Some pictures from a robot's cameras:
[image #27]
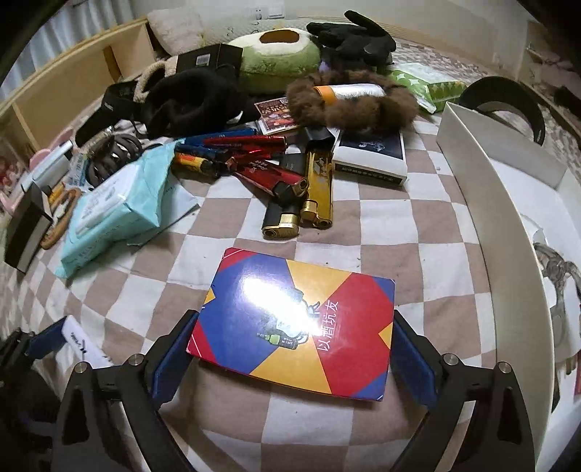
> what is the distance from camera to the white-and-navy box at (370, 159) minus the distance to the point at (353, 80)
Roughly -6.4 cm.
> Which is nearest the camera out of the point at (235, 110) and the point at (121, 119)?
The point at (235, 110).
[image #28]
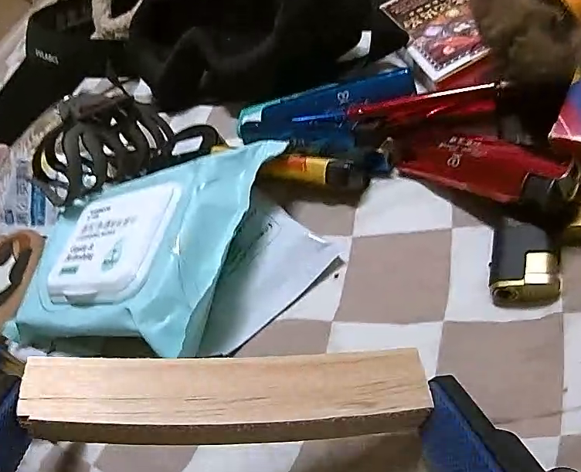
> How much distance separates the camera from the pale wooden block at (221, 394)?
Roughly 10.2 cm.
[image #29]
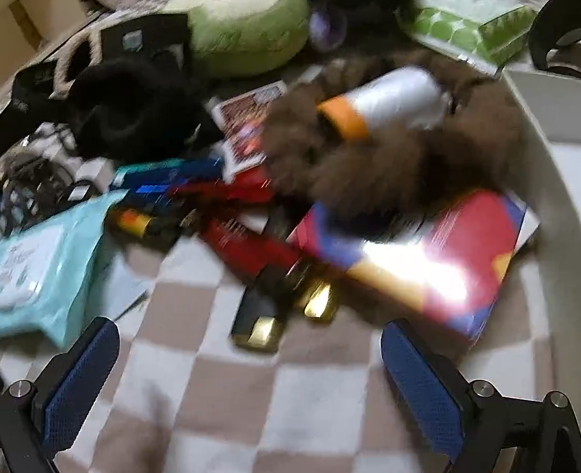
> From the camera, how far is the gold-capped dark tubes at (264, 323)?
Roughly 13.6 cm.
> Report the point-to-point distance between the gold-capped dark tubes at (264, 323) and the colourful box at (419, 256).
Roughly 7.1 cm.
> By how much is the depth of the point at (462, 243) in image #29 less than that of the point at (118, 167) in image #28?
14.0 cm.
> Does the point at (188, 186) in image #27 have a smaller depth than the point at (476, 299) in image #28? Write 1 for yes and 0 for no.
0
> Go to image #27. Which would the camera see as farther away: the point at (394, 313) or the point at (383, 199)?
The point at (383, 199).
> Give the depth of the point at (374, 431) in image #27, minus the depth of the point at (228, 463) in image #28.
-7.0 cm.
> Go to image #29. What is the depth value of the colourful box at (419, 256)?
Roughly 11.4 cm.
